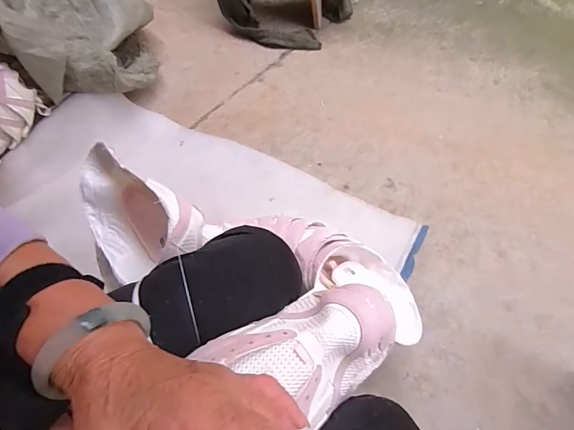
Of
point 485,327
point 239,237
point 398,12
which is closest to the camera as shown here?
point 239,237

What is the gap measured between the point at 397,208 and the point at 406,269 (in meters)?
0.16

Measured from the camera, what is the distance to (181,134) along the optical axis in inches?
39.90

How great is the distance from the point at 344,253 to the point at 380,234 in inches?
7.76

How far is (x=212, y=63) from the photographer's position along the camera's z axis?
1174 mm

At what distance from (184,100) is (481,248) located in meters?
0.90

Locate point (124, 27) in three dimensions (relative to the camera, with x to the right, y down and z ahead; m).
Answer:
(-0.437, -0.507, 0.984)

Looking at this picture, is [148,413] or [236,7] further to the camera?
[236,7]

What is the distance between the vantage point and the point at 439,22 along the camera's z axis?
4.204 ft

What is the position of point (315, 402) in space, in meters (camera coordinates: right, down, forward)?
(0.025, 0.159, 0.321)

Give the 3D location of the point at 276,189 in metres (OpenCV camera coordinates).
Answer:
(-0.027, -0.066, 0.925)

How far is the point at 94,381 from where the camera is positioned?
0.19 m

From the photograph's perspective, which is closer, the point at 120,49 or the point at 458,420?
the point at 458,420

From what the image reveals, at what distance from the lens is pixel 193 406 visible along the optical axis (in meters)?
0.18

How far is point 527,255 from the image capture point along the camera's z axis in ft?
2.77

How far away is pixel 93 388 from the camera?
0.619 feet

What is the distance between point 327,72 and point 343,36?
0.671ft

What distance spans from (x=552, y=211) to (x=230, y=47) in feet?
3.42

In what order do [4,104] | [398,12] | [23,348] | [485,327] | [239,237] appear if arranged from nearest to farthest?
[23,348]
[239,237]
[485,327]
[4,104]
[398,12]

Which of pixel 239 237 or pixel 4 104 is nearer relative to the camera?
pixel 239 237

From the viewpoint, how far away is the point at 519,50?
3.881 ft

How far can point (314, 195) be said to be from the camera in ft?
2.97

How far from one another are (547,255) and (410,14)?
2.981ft
